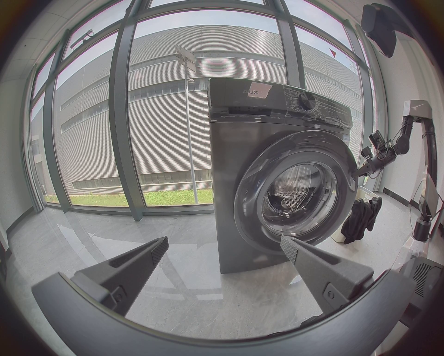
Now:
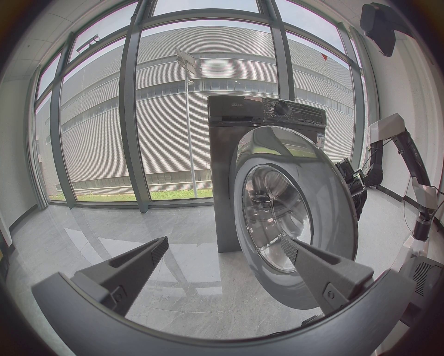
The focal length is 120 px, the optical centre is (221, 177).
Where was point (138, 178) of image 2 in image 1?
[130, 181]
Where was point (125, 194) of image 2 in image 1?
[119, 199]
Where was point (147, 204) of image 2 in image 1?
[142, 210]
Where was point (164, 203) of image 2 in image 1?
[160, 210]
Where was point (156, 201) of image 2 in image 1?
[152, 207]
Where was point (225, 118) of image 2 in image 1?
[232, 109]
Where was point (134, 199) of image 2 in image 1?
[127, 204]
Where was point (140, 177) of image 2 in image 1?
[132, 180]
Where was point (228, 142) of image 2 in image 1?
[237, 144]
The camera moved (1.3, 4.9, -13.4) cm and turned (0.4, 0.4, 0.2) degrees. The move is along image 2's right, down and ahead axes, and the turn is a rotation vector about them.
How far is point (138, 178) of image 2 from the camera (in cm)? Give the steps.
In image 1: (130, 181)
Lens distortion: too large to triangulate
Depth by eye ≈ 102.0 cm
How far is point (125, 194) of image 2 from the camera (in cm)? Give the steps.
In image 1: (119, 199)
Lens distortion: too large to triangulate
Depth by eye ≈ 116.8 cm
